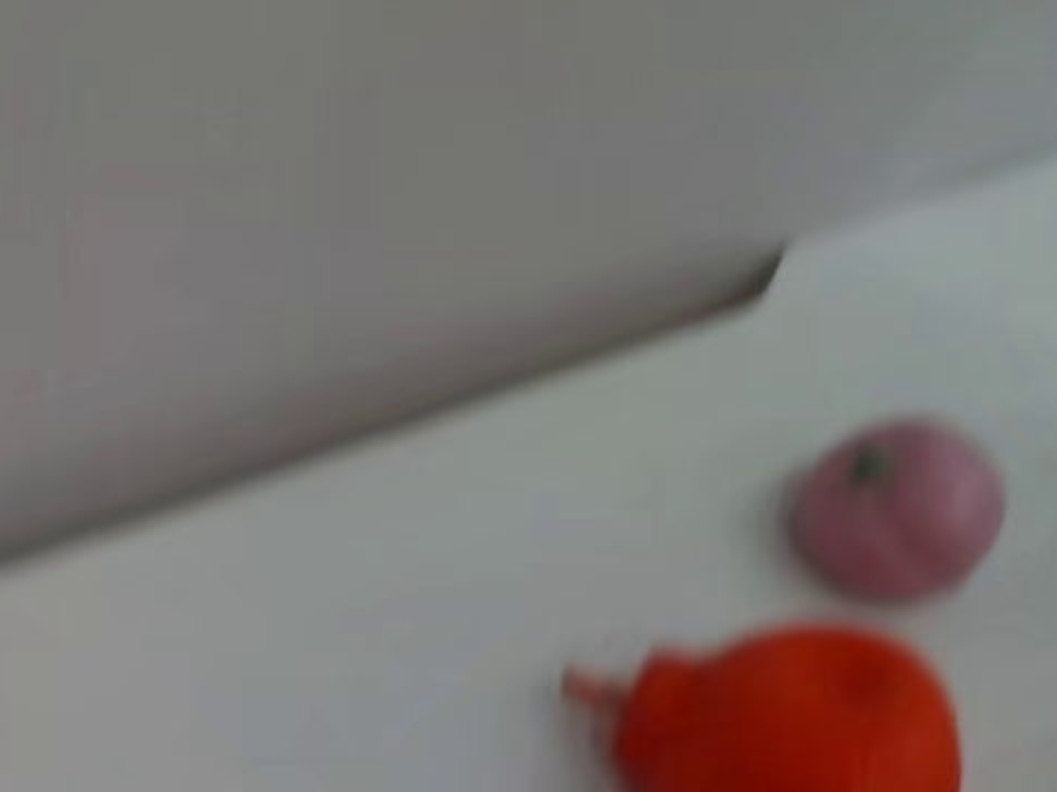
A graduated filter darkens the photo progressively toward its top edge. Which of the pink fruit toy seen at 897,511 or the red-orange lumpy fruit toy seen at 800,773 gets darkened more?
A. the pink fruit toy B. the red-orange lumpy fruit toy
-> A
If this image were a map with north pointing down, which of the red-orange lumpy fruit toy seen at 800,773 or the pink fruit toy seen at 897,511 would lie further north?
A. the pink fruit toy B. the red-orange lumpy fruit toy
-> B
